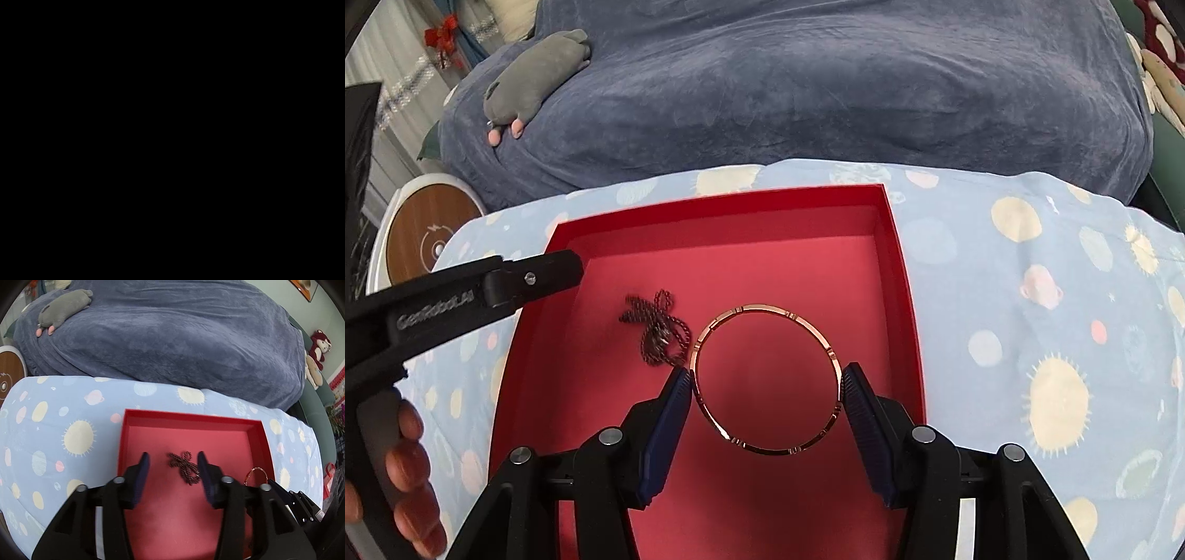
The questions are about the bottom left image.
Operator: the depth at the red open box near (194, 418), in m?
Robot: 0.193 m
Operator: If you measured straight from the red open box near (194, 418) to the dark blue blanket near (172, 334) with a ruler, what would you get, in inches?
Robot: 20.0 in
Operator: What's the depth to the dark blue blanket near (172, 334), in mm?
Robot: 517 mm
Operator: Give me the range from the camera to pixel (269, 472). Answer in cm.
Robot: 17.5 cm
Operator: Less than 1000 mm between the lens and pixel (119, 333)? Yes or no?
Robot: yes
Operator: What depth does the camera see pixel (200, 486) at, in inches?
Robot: 7.3 in
